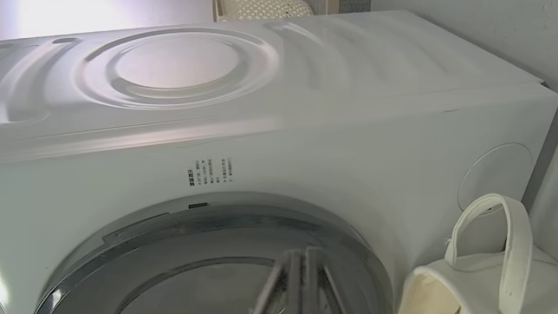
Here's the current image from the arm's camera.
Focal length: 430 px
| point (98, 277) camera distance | 44.8 cm |
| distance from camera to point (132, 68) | 61.4 cm |
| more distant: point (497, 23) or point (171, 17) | point (171, 17) |
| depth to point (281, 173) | 46.3 cm |
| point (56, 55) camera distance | 64.8 cm |
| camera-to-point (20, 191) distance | 42.2 cm |
